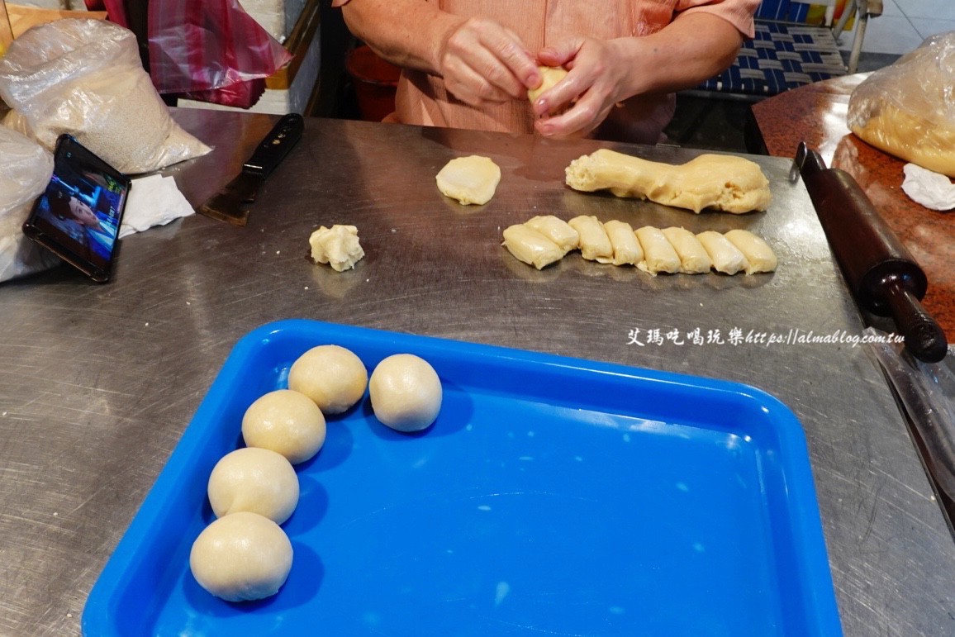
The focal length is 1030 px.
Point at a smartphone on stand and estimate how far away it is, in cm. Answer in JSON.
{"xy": [80, 209], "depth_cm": 104.4}
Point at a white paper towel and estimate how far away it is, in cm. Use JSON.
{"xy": [153, 203], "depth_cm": 112.1}
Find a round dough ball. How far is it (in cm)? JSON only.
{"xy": [242, 557], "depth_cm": 80.3}
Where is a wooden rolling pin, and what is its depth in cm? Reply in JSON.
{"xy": [872, 255], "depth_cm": 107.3}
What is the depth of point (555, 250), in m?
1.090
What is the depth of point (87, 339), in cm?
98.4
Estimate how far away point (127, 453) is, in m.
0.895
